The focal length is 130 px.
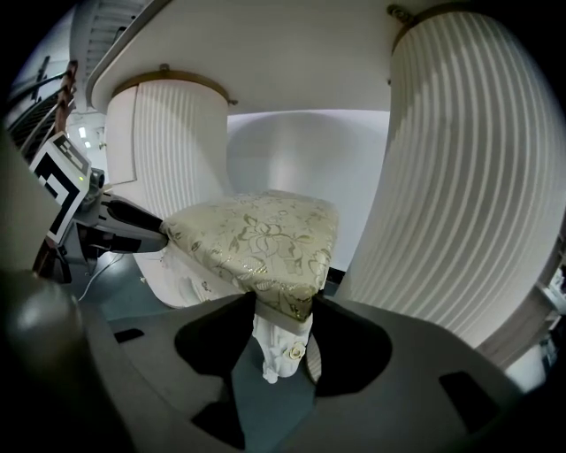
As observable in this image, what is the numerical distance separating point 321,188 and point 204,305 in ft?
1.953

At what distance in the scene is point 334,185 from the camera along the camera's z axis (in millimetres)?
533

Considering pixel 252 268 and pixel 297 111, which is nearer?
pixel 252 268

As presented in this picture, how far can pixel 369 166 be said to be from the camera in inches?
16.66

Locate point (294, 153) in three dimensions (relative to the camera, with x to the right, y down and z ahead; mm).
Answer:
(53, -342, 545)

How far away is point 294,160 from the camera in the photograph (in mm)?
559

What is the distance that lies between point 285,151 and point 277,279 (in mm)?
605

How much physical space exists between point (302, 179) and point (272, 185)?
16.0 centimetres

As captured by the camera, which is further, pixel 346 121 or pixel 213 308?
pixel 346 121

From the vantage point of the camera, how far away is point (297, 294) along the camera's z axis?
0.294 ft

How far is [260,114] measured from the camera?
0.493 metres

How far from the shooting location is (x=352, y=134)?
15.56 inches

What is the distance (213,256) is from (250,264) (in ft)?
0.123

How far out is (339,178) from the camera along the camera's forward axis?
50.8 cm

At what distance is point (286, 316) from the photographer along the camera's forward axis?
0.092 metres

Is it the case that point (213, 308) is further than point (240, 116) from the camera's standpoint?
No

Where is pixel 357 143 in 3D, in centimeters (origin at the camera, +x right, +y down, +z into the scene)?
(27.9, -32.0, 40.4)

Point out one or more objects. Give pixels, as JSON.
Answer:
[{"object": "leg", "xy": [281, 349]}, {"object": "pedestal", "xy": [459, 176]}]
